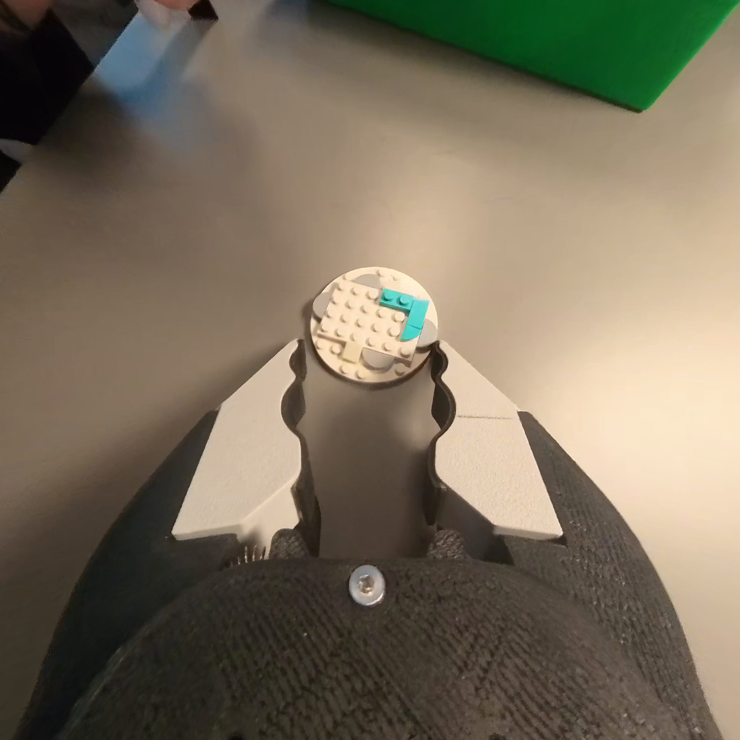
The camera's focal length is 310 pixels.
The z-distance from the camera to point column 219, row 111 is 20.9 cm.
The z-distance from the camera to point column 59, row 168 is 19.8 cm.
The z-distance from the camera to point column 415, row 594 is 4.9 cm.
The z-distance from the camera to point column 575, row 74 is 19.5 cm.
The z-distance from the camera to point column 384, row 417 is 14.6 cm.
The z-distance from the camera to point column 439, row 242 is 17.3 cm.
